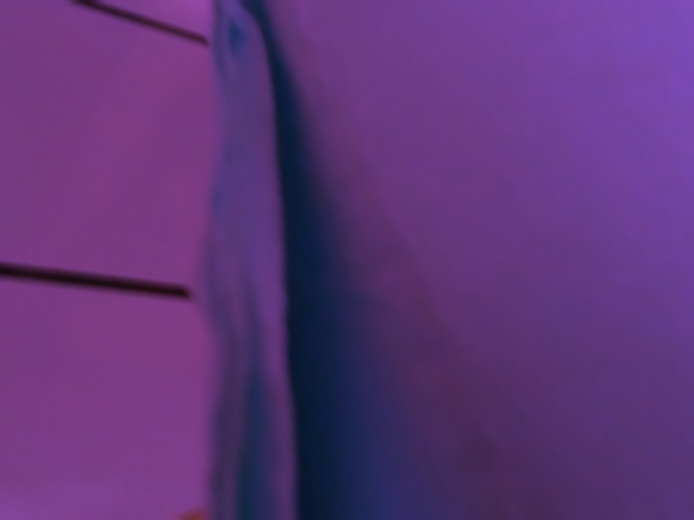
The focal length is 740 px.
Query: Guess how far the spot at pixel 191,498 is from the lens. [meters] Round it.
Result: approximately 0.18m
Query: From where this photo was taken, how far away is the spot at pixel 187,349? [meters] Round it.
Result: approximately 0.20m
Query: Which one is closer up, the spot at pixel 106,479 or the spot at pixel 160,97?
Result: the spot at pixel 106,479
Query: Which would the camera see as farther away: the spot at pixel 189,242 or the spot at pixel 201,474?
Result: the spot at pixel 189,242
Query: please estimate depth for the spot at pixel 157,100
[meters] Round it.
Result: approximately 0.23m
